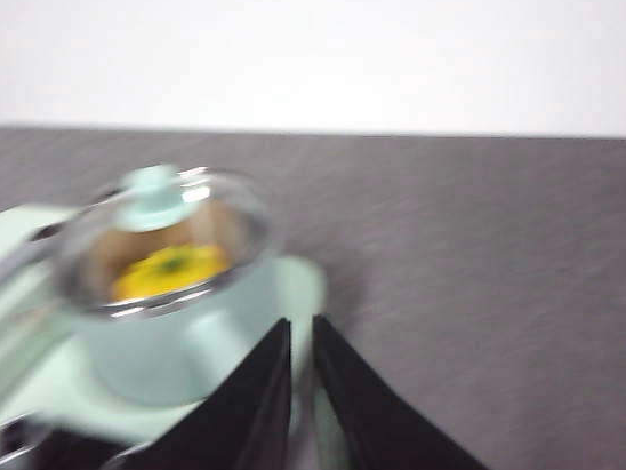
Q1. How big is the lid near <167, 247> along its longest side?
A: 10.0 cm
B: 14.8 cm
A1. B

